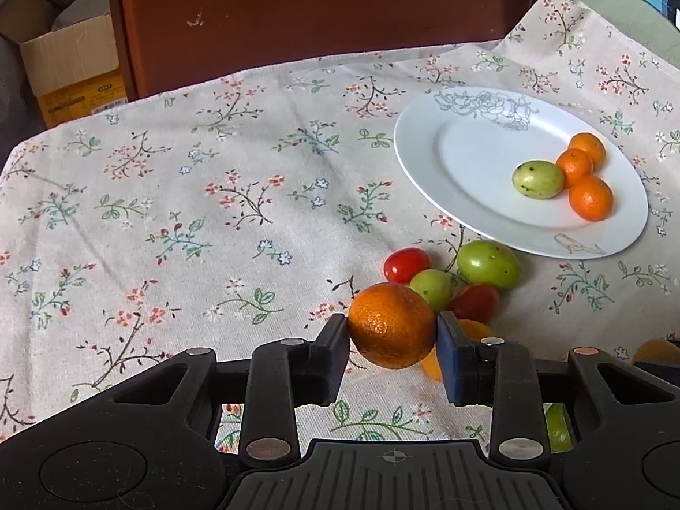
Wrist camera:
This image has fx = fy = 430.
Query: What is the distance between the camera and the white plate? Measure in millimeters.
Result: 333 mm
Query: How much is the width of the green fruit seen at (486, 262)? Measure in millimeters.
Result: 23 mm
Query: How long is the green fruit seen at (486, 262) in actual size? Measure in millimeters.
Result: 36 mm
Query: How far is the small red fruit seen at (406, 262) from where the picture was taken? Measure in millimeters.
Result: 227 mm
Query: Distance of the green fruit seen at (486, 262) from the lens? Measure in millimeters.
Result: 225 mm
